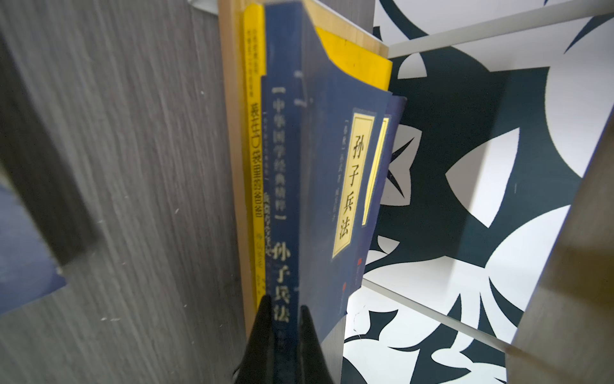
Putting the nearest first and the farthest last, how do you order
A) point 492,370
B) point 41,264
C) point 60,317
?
point 41,264 → point 60,317 → point 492,370

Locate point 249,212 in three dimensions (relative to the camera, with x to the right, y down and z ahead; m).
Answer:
(-0.026, 0.010, 0.127)

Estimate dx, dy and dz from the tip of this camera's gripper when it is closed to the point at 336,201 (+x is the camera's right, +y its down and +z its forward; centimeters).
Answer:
(2.7, -4.6, 3.7)

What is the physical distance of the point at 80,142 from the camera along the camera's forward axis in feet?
0.314

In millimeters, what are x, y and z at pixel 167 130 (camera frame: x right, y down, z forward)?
(-70, -33, 121)

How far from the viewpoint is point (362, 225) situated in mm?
191

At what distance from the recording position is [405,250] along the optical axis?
0.361 meters

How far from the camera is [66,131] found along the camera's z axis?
92 mm

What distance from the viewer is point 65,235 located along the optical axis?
0.321 feet

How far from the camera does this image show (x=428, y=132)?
0.977 ft

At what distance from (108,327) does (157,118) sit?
4.37 inches

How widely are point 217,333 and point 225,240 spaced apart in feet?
0.252

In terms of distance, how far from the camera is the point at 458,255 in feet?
1.035

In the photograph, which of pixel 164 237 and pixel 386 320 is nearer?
pixel 164 237

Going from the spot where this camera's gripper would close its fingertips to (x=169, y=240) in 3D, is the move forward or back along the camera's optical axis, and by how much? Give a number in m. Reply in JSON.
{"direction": "forward", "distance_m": 0.040}

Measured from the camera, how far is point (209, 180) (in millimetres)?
146

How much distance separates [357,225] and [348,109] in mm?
93

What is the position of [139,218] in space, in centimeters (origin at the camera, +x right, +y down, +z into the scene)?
(-8.4, 1.3, 11.9)

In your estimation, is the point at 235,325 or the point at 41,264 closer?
the point at 41,264

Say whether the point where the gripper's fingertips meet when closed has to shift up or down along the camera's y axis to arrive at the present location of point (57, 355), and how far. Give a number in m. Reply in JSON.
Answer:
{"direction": "down", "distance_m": 0.023}

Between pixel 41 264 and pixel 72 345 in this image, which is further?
pixel 72 345

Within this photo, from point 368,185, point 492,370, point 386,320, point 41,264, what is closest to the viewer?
point 41,264

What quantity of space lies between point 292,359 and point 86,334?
11.8 cm

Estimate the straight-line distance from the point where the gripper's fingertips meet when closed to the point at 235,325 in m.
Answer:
0.127

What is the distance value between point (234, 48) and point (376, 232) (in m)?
0.357

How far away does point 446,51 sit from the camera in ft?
0.871

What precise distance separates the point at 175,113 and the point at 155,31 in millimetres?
37
